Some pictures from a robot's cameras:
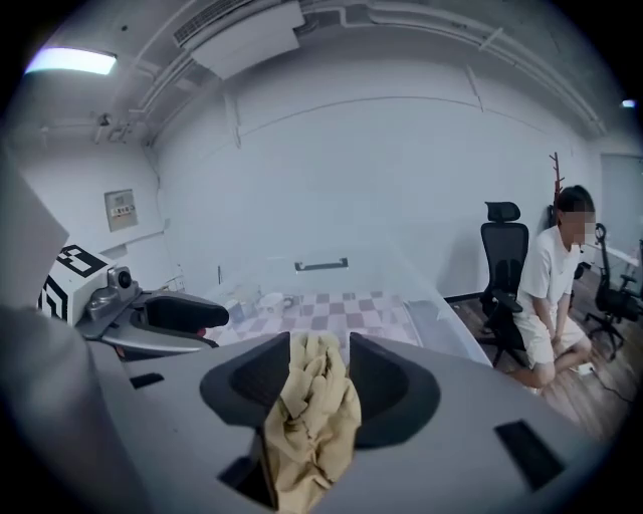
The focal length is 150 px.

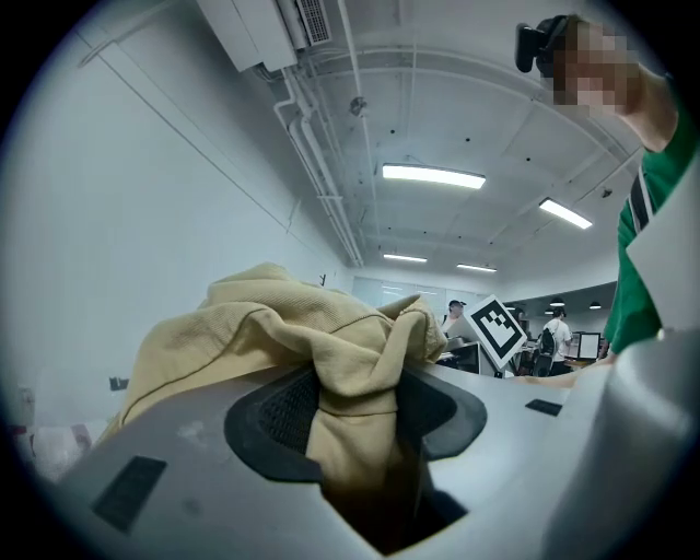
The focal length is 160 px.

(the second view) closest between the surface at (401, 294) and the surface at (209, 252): The surface at (209, 252)
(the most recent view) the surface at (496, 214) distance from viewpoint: 285.4 centimetres
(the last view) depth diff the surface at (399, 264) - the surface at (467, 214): 234.0 centimetres
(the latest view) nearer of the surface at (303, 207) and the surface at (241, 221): The surface at (241, 221)
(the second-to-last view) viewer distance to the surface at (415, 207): 118.3 centimetres
